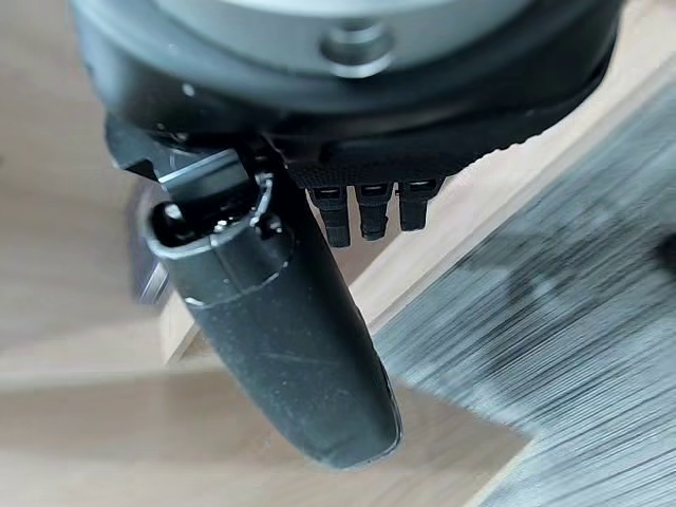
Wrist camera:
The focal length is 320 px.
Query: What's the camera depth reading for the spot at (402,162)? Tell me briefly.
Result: It's roughly 65 mm from the lens.
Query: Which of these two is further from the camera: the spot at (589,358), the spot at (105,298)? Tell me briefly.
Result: Probably the spot at (589,358).
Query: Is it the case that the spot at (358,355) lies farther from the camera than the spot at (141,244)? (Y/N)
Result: N
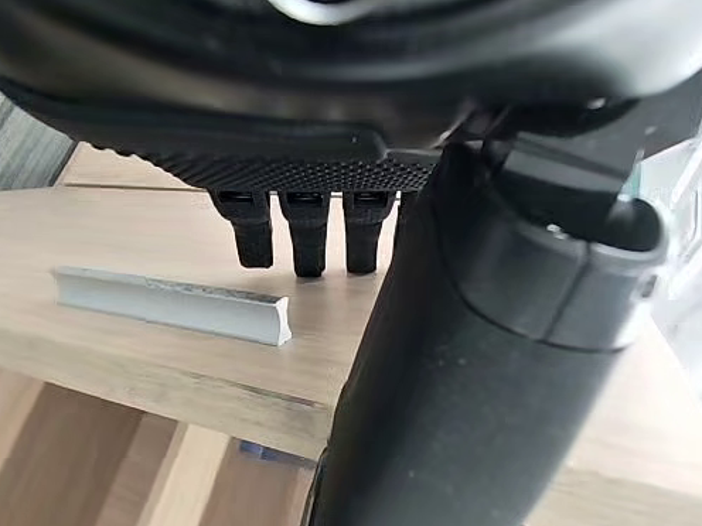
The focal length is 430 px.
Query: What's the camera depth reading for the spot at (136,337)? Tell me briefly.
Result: It's roughly 126 mm from the lens.
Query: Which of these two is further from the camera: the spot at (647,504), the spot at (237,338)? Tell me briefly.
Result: Probably the spot at (237,338).
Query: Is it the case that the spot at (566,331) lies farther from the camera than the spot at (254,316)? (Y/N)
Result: N
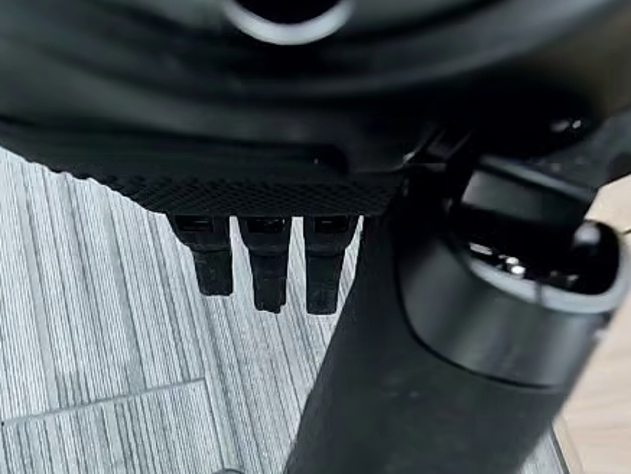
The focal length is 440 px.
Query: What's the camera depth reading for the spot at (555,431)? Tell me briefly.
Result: It's roughly 656 mm from the lens.
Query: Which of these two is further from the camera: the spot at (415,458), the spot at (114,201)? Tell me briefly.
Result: Probably the spot at (114,201).
